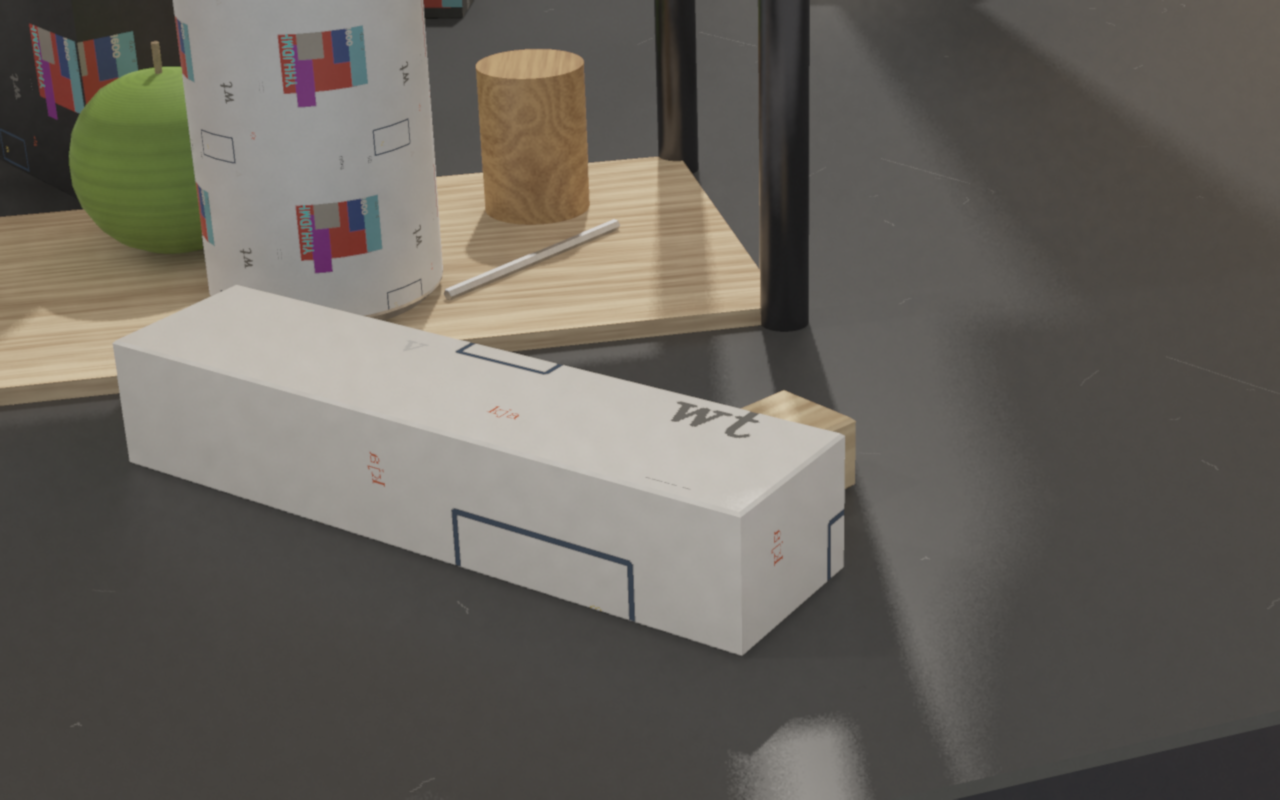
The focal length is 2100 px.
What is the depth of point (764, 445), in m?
0.490
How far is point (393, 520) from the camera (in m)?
0.523
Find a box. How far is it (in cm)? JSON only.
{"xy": [493, 461], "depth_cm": 49.6}
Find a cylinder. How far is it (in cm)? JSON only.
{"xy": [533, 136], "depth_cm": 71.0}
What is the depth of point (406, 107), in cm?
62.8
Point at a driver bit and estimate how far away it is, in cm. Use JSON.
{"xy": [530, 260], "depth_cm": 68.5}
